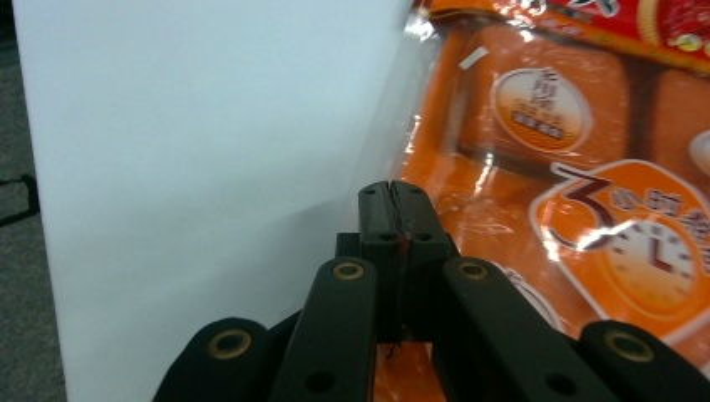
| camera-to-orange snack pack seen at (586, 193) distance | 11.6cm. |
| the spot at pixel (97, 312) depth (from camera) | 11.3cm. |
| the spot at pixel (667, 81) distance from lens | 13.2cm. |
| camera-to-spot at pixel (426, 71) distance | 15.1cm. |
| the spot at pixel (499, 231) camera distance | 10.8cm. |
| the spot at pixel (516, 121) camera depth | 12.8cm. |
